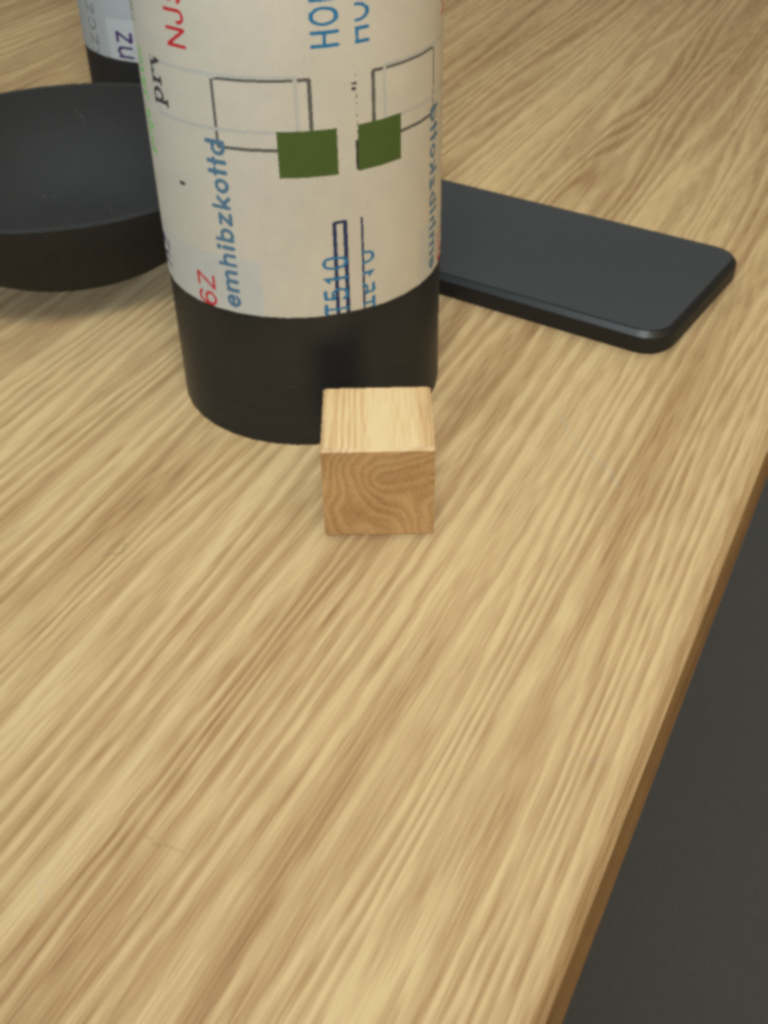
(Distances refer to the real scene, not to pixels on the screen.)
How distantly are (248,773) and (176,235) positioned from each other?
5.59 inches

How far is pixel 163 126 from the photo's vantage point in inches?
10.77

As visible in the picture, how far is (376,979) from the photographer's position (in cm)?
19.3

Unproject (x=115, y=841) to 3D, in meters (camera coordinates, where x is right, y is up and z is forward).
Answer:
(-0.051, -0.063, 0.215)

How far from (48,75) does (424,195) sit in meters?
0.354

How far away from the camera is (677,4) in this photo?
2.110ft

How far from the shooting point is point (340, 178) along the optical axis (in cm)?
26.9

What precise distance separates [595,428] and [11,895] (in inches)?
7.62

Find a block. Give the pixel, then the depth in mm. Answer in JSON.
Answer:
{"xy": [378, 461], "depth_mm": 269}

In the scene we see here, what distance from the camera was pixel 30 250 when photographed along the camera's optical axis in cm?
34.1

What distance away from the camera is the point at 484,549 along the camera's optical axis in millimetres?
279

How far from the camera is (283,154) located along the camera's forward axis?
0.263m

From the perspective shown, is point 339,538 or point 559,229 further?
point 559,229

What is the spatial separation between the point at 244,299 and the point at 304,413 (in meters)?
0.036

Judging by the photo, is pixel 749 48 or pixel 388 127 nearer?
pixel 388 127

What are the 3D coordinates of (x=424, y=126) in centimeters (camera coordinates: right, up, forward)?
(1.0, 9.4, 27.8)

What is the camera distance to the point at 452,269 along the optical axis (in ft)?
1.238

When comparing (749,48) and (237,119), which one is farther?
(749,48)
